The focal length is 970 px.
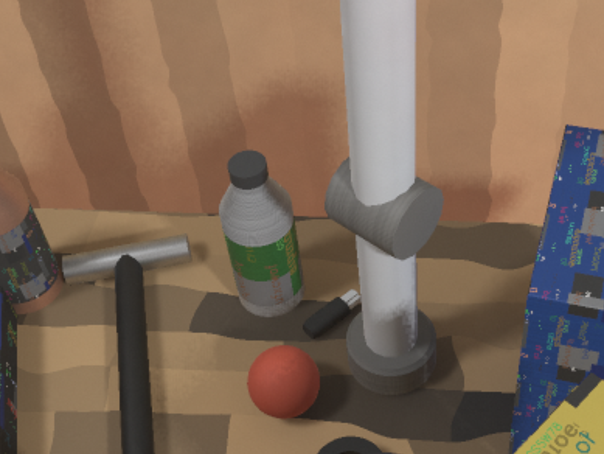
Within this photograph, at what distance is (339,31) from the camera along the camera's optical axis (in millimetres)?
1131

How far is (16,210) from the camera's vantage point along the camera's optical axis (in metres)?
0.80

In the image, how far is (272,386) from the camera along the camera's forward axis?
28.86 inches

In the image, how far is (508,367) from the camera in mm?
780

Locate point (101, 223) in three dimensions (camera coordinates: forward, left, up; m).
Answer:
(0.935, 0.190, 0.004)

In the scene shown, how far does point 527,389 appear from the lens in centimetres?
64.4

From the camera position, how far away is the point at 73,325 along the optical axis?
855 mm

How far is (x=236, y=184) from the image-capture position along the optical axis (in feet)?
2.44

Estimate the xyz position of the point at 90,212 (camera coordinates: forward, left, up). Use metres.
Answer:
(0.946, 0.202, 0.014)

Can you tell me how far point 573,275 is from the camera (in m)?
0.58

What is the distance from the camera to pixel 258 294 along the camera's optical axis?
818 millimetres
